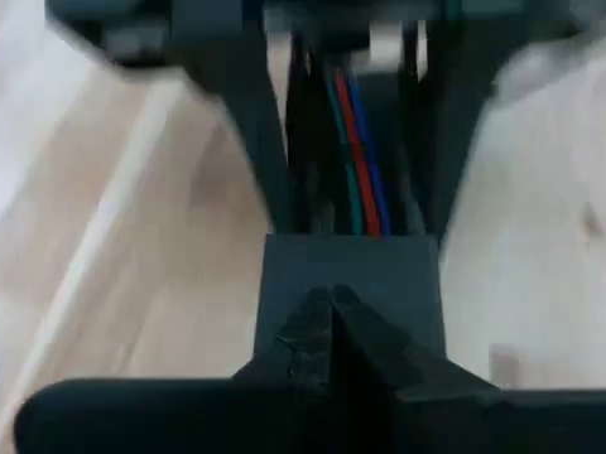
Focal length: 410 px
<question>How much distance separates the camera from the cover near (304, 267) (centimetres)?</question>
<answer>12.4 cm</answer>
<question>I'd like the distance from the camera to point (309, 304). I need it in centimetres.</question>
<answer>9.1 cm</answer>
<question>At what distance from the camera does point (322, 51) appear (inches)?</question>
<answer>6.0 in</answer>
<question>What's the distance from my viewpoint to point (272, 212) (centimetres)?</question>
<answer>14.3 cm</answer>
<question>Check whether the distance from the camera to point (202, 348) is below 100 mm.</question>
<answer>No</answer>
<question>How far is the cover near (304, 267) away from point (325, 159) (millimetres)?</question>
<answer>44 mm</answer>
